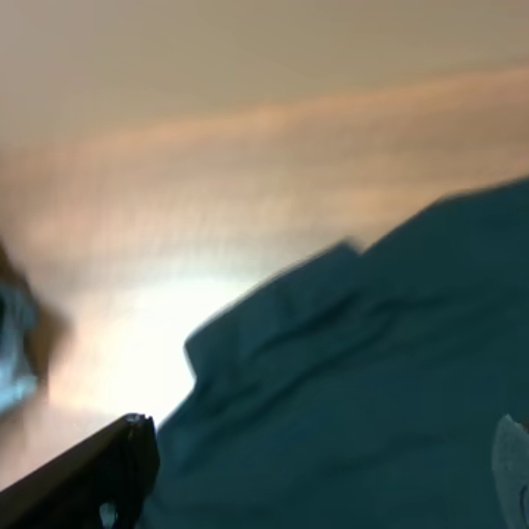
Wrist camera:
would 20 centimeters of forward travel leave the gripper short of the garment located at (484,321)
=> Yes
Need the left-right offset of the garment located at (484,321) wrt the fingertips.
=> 12.6 centimeters to the right
